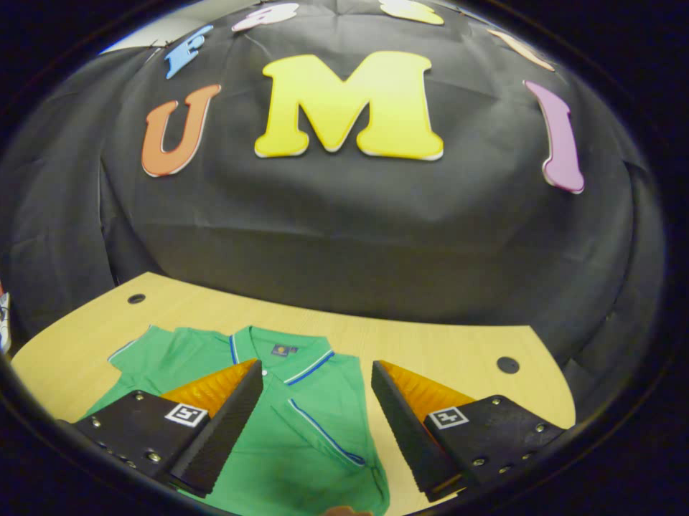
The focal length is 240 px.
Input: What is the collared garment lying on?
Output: A light wooden table
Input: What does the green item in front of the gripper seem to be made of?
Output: It seems to be made of soft fabric.
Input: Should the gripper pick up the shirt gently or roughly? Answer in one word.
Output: Gently
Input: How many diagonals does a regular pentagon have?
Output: A regular pentagon has five diagonals.
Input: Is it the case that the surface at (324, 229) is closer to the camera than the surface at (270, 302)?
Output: Yep
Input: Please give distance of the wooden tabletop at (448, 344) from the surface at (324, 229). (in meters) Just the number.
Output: 0.351
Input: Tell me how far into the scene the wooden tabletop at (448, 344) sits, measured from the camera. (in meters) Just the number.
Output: 0.387
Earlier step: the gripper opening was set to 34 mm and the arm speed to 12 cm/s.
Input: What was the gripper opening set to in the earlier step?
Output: 34 mm
